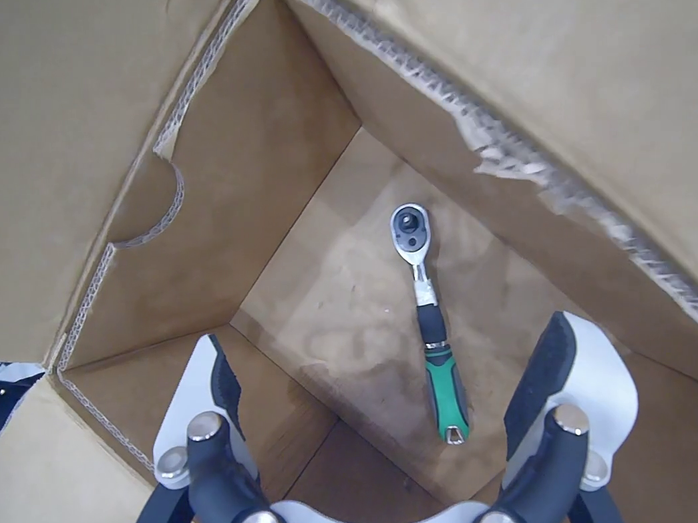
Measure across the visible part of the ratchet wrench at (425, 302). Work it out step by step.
Physical size ≈ 19.7 cm
Edge pixels: (405, 204), (455, 444)
Size in the image = √((455 − 405)² + (444 − 204)²) = 245 px
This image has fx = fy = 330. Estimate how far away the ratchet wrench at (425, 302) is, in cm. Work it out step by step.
Depth = focal length × physical size / size in the image = 330 × 19.7 / 245 = 26.5 cm
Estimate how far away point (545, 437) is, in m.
0.072
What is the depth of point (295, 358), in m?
0.299
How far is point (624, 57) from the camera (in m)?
0.079
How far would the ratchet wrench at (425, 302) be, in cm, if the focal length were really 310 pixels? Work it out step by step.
Depth = focal length × physical size / size in the image = 310 × 19.7 / 245 = 24.9 cm
